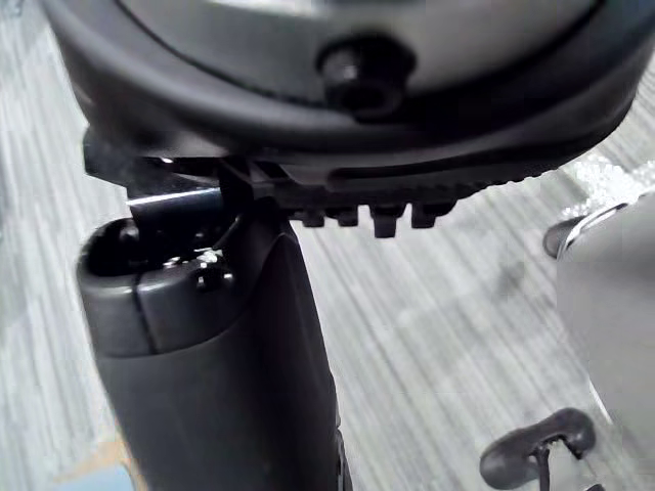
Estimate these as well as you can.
Estimate how far from the lens point [596, 48] is. -> 49 mm.
Estimate how far from the lens point [520, 395] is. -> 530 mm.
Estimate how far from the lens point [407, 375] is. -> 588 mm.
Estimate how far from the lens point [134, 420] is. -> 60 mm.
Estimate how far from the lens point [390, 432] is. -> 585 mm.
Estimate how far from the lens point [266, 285] is. -> 60 mm.
Not the pixel distance, the real one: how far is point [390, 432] from point [266, 285]? -> 635 mm.
